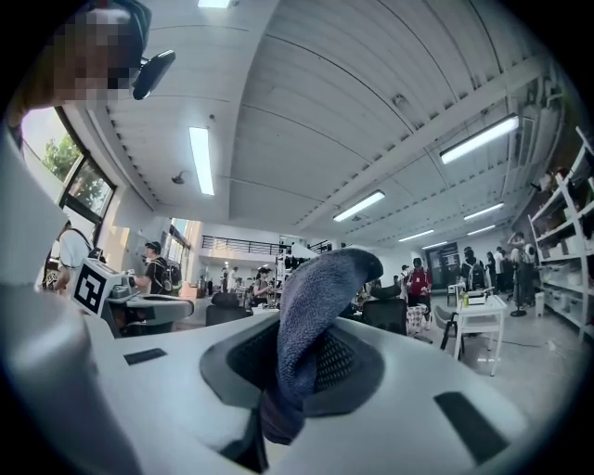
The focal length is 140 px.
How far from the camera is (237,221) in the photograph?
3.547 meters

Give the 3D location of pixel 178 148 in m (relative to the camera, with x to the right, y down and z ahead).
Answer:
(-1.652, -1.305, 1.409)

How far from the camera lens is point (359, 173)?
207.1 centimetres

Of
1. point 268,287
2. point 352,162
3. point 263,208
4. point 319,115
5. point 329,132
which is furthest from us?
point 263,208

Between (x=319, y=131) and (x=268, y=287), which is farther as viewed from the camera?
(x=268, y=287)

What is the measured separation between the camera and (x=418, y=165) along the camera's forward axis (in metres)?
1.685

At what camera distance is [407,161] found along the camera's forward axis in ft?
5.489

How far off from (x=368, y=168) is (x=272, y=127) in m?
1.525

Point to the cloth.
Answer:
(314, 315)

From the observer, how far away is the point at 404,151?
54.70 inches

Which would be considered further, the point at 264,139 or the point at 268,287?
the point at 268,287

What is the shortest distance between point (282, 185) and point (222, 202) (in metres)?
1.351

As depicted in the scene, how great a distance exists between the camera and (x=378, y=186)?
232.8cm

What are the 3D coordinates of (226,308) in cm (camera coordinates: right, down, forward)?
(-88.7, 85.4, 159.1)

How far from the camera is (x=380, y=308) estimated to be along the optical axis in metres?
1.367

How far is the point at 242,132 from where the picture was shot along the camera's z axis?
1390 mm

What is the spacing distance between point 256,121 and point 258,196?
61.54 inches

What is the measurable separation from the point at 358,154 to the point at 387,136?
45.9 cm
